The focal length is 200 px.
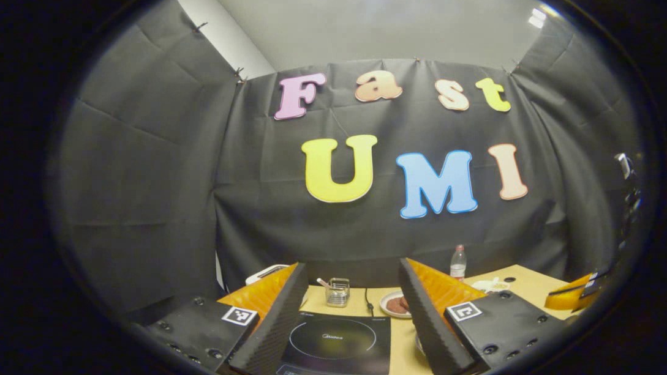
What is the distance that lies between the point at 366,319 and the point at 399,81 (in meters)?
1.262

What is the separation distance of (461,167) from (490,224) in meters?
0.354

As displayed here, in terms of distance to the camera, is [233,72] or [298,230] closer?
[298,230]

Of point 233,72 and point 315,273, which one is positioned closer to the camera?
point 315,273

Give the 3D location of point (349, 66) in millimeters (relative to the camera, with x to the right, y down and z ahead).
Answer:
(87, -874, 1022)

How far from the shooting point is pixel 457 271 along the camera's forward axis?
1.911ft

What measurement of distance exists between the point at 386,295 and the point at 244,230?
75.5cm

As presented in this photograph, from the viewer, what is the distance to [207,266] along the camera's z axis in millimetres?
777

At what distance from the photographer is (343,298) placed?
0.644m

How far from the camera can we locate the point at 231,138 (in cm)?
102.5

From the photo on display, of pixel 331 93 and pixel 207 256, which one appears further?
pixel 331 93

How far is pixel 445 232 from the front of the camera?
75.3cm

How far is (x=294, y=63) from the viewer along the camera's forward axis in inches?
90.76

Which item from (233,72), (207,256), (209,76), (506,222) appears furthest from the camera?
(233,72)

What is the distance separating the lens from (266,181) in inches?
37.10

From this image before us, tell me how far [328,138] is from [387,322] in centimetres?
89.6

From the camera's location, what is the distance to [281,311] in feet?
0.271

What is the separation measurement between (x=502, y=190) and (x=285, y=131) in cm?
117.8

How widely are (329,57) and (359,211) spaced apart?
2549mm

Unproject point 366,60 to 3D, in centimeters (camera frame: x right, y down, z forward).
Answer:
(20.1, -94.5, 101.5)

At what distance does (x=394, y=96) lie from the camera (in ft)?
2.974

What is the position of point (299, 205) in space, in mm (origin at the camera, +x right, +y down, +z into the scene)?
(-160, 94, 898)

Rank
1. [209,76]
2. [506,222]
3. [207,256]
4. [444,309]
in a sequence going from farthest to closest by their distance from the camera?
[209,76]
[207,256]
[506,222]
[444,309]
